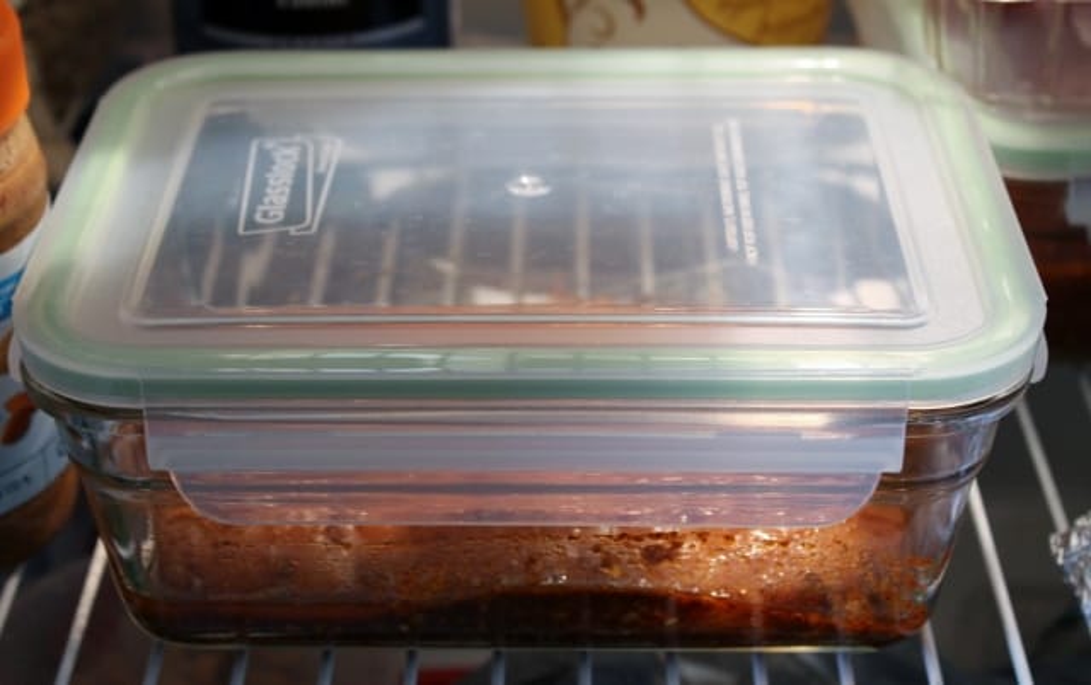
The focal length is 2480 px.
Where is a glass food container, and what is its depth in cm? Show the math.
Pixel: (527, 348)
Edges: (24, 348), (1039, 339)
Size in pixels = √((1039 - 24)² + (348 - 339)²) = 1015 px
True size ≈ 21.0 cm
Distance = focal length · true size / size in pixels = 2480 · 21.0 / 1015 = 51.3 cm
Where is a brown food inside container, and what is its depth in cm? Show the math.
Pixel: (534, 585)
Edges: (125, 585), (936, 578)
Size in pixels = √((936 - 125)² + (585 - 578)²) = 811 px
True size ≈ 17.0 cm
Distance = focal length · true size / size in pixels = 2480 · 17.0 / 811 = 52.0 cm
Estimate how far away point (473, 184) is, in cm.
55.1
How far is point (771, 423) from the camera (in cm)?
49.1
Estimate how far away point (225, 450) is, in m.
0.496
